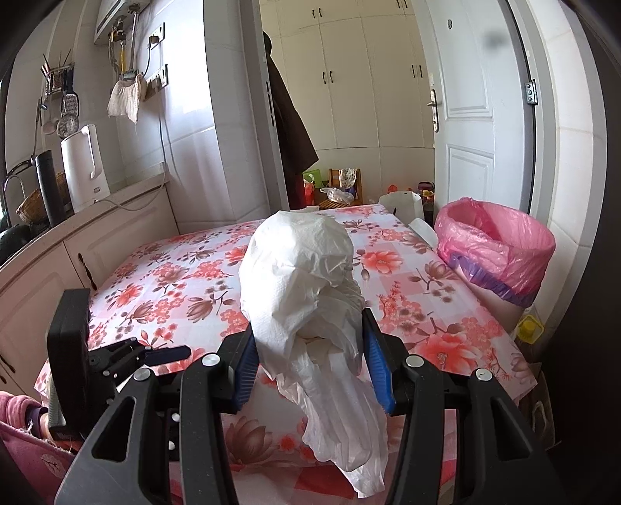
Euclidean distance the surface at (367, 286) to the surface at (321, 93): 2263 millimeters
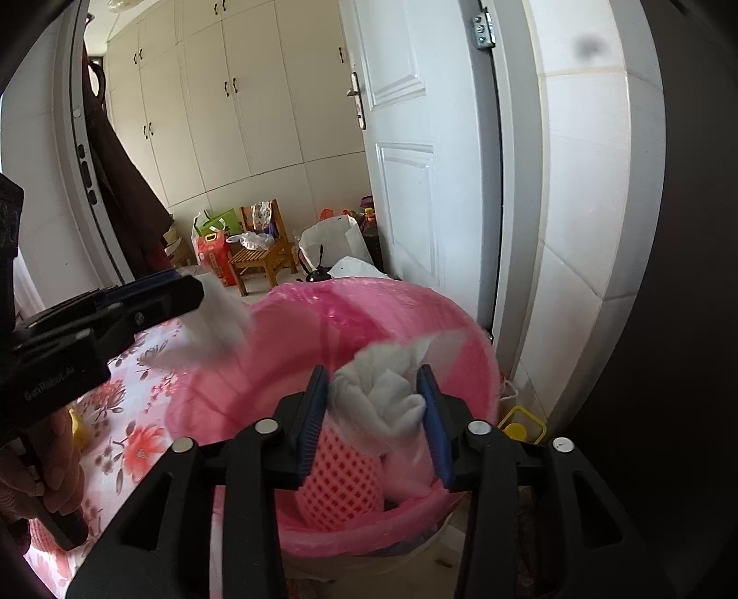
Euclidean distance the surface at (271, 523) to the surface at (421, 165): 857 millimeters
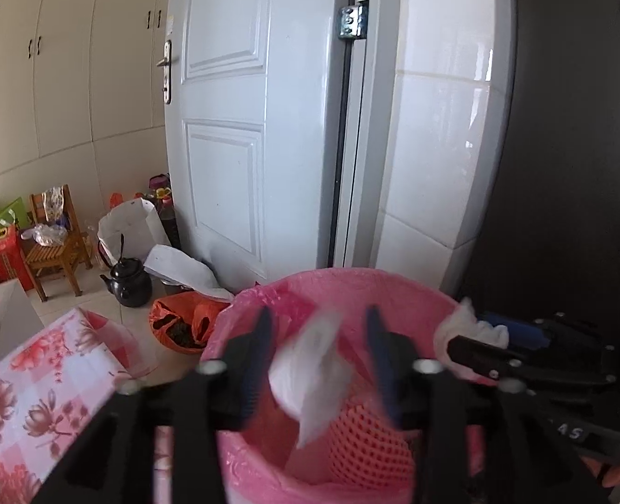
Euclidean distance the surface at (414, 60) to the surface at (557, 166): 318 millimeters
